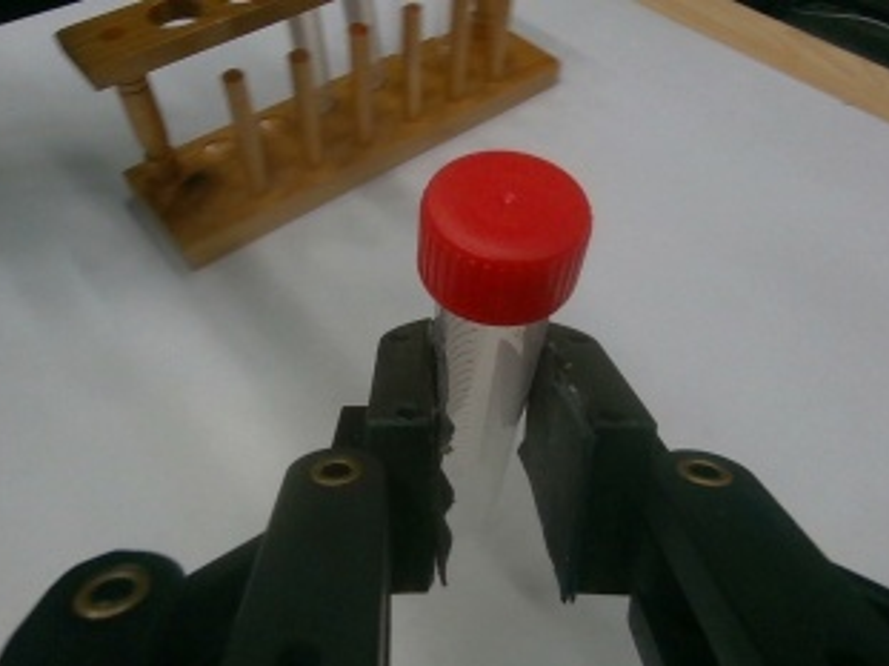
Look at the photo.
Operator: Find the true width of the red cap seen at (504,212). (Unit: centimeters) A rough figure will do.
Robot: That'd be about 2 cm.
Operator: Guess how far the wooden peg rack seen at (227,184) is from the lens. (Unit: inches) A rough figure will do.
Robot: Roughly 12 in from the viewpoint.
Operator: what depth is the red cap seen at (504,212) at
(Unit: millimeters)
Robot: About 74 mm from the camera.
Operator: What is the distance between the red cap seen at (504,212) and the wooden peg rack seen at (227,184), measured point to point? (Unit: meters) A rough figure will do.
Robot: I'd say 0.25 m.
